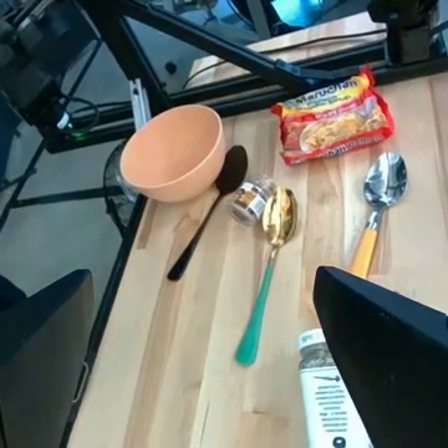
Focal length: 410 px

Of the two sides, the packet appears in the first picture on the right.
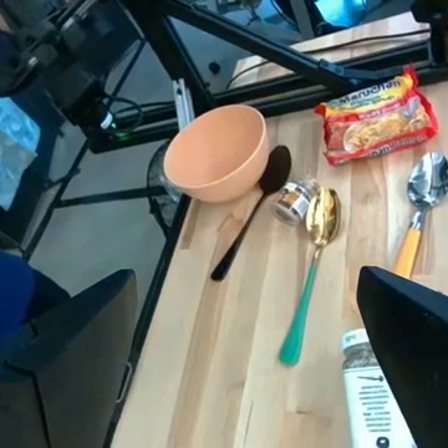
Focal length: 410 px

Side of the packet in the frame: right.
